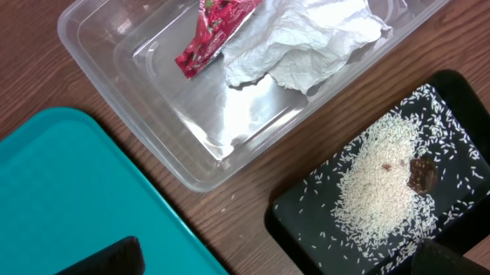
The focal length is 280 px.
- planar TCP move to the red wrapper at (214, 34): left 66 mm, up 59 mm
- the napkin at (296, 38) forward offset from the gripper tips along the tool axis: 216 mm
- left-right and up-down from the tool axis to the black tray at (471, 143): right 240 mm, down 66 mm
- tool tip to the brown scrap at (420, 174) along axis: 224 mm
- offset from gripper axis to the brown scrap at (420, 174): right 171 mm, down 95 mm
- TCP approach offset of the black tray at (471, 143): 251 mm
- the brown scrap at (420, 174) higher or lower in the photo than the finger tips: higher
